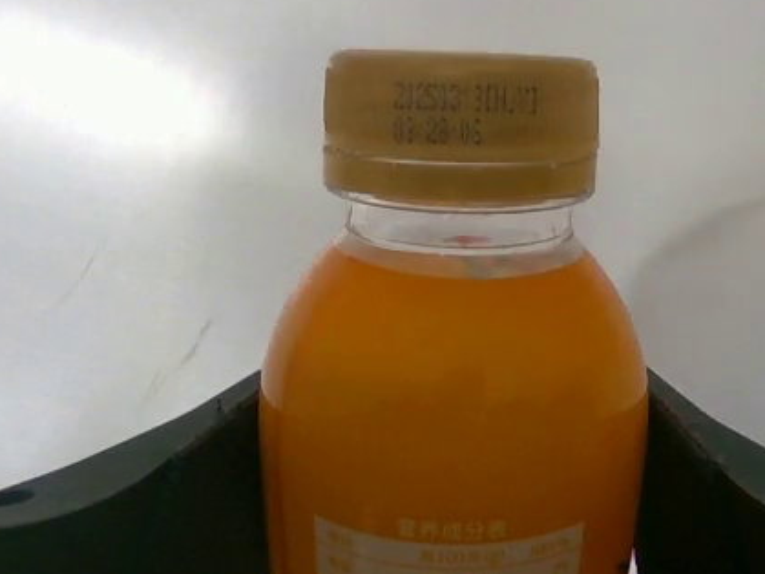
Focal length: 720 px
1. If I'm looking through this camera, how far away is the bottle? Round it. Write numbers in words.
nine centimetres
